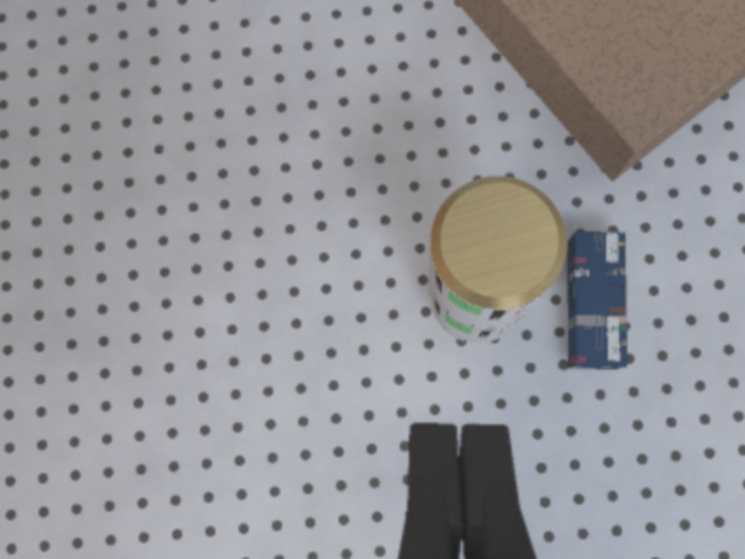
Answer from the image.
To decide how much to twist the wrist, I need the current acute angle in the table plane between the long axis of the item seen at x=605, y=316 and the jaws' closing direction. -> 90 degrees
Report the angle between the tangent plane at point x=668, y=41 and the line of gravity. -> 90 degrees
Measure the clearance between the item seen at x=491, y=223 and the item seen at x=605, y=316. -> 24 millimetres
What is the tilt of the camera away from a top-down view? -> 12 degrees
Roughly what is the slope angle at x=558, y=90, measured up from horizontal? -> 90 degrees
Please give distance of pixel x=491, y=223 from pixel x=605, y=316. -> 132 millimetres
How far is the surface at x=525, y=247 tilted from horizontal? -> 0 degrees
